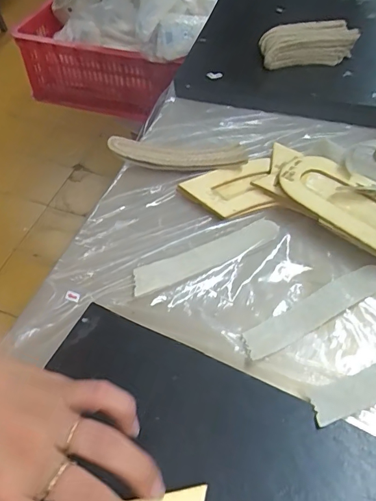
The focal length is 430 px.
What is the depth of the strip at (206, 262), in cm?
38.7
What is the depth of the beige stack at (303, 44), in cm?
54.6
